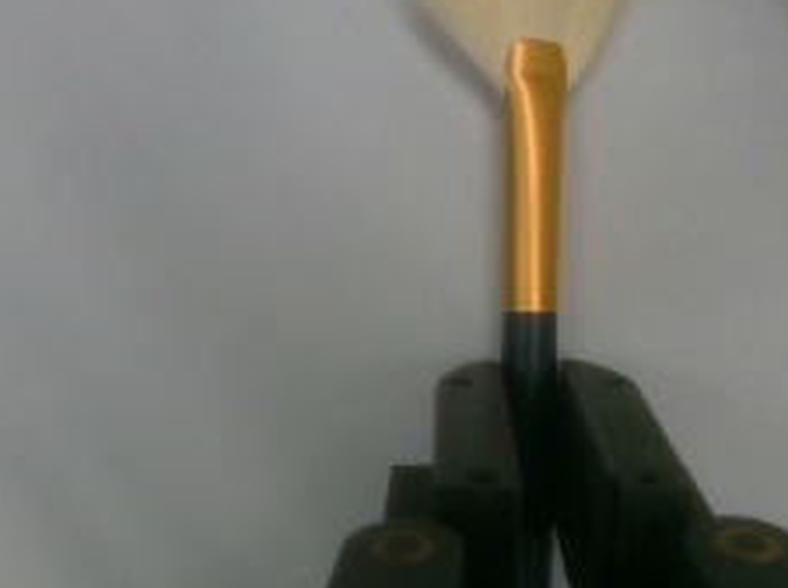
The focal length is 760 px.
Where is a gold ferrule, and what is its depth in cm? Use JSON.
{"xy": [537, 64], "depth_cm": 8.8}
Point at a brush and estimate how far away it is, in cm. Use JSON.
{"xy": [523, 5], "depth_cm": 8.9}
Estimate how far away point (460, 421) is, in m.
0.083
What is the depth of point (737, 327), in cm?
11.4
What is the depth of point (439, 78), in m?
0.110
